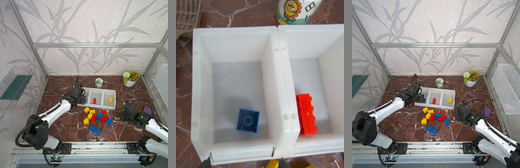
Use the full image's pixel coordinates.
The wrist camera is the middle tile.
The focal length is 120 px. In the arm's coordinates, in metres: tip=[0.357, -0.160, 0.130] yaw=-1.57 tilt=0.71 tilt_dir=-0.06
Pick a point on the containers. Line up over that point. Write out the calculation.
Containers: pixel (280, 40)
Where the gripper would land: (240, 150)
Gap right in the image ≈ 0.055 m
Gap up in the image ≈ 0.142 m
Image right, in the arm's axes = (cos(yaw), sin(yaw)) = (cos(-1.57), sin(-1.57)) = (0.001, -1.000)
Image up, in the arm's axes = (-sin(yaw), cos(yaw)) = (1.000, 0.001)
Move = gap right * image right + gap up * image up = 0.055 * (0.001, -1.000) + 0.142 * (1.000, 0.001) = (0.142, -0.055) m
New position = tip + move = (0.357, -0.160) + (0.142, -0.055) = (0.499, -0.215) m
Distance to move = sqrt(0.142^2 + (-0.055)^2) = 0.152 m
Lined up before moving (within 0.02 m)? 0.152 >= 0.02, so no
